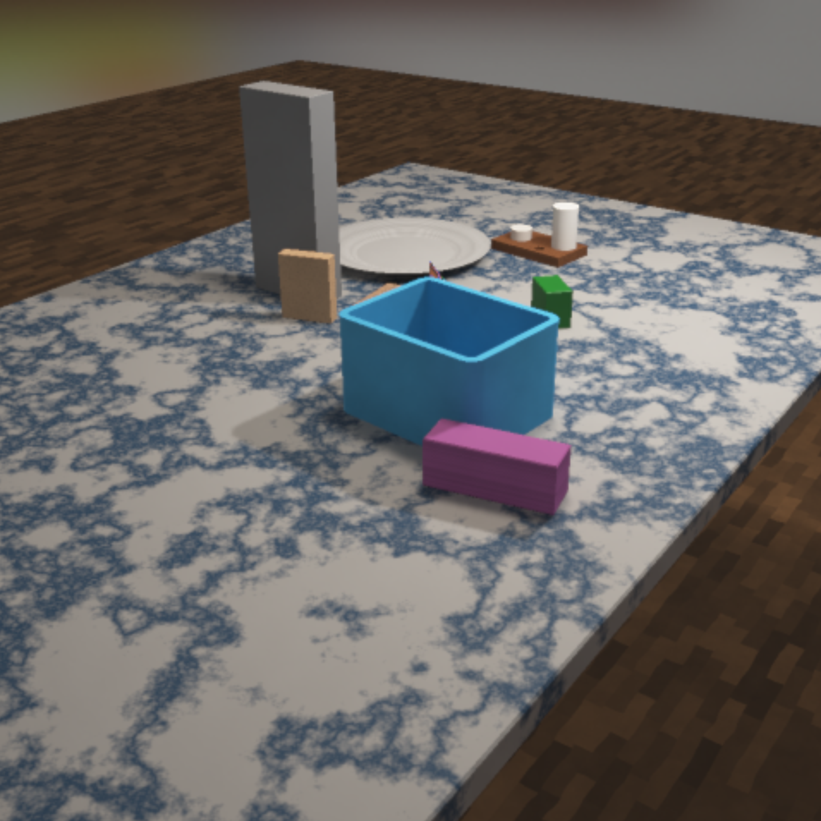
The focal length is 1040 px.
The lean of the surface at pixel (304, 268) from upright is 0 deg.
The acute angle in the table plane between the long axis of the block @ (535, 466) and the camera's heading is 66 deg.
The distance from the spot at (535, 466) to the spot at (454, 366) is 119mm.
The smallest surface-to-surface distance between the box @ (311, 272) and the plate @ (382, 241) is 121mm.
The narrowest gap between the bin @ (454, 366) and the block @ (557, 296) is 158mm.
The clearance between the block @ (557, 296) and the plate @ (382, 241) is 146mm.
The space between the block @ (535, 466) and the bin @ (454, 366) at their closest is 9mm.
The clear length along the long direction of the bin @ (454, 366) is 157mm.
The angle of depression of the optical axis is 28 deg.
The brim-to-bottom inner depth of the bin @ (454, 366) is 95mm.
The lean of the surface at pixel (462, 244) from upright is 74 deg.
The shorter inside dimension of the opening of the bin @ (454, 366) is 121mm.
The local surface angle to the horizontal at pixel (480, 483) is 90 deg.
